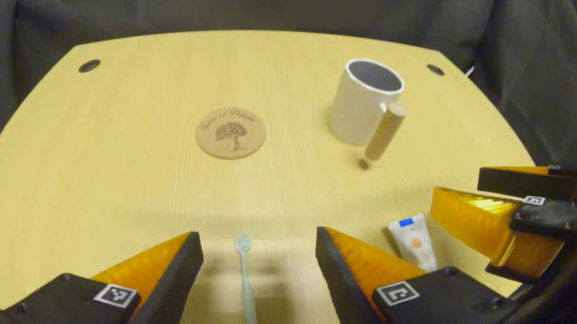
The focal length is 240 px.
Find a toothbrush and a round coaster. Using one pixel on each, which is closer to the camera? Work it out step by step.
Toothbrush: at (240, 246), depth ~ 22.2 cm
Round coaster: at (230, 130), depth ~ 33.5 cm
Depths: 22.2 < 33.5
Closer: toothbrush
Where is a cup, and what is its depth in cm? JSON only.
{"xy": [352, 113], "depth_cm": 29.9}
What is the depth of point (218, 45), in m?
0.55
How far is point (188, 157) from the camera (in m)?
0.30
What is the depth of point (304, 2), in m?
0.63
